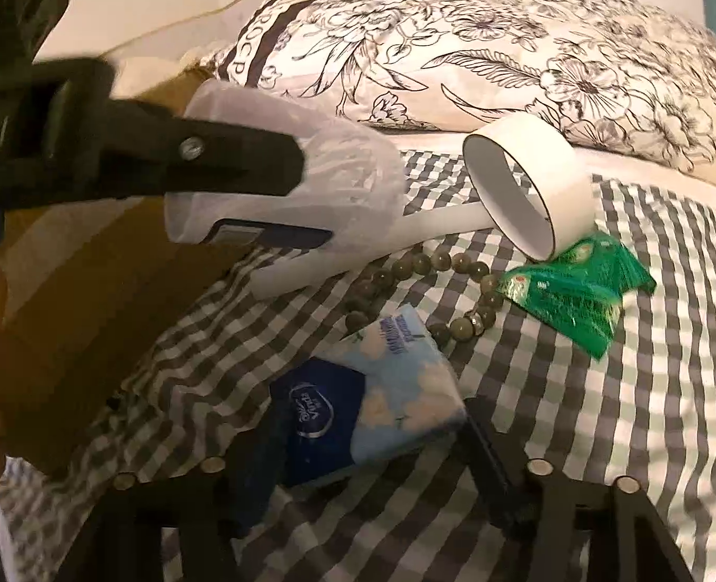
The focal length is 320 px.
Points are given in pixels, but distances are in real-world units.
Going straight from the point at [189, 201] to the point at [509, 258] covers 7 inches.
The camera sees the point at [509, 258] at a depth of 7 inches.
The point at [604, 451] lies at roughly 3 inches from the camera.
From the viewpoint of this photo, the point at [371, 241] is 5 inches away.
